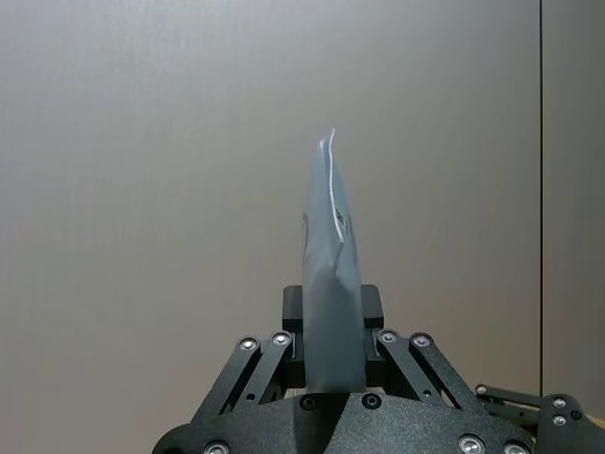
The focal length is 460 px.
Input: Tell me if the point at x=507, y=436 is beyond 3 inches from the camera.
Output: yes
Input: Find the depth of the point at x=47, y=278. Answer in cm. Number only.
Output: 36.1
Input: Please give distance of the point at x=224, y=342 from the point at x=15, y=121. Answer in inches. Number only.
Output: 9.7
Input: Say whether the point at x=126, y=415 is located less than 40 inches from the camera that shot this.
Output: yes
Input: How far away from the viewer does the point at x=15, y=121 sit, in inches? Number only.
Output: 13.8
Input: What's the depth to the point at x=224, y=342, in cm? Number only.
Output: 41.6
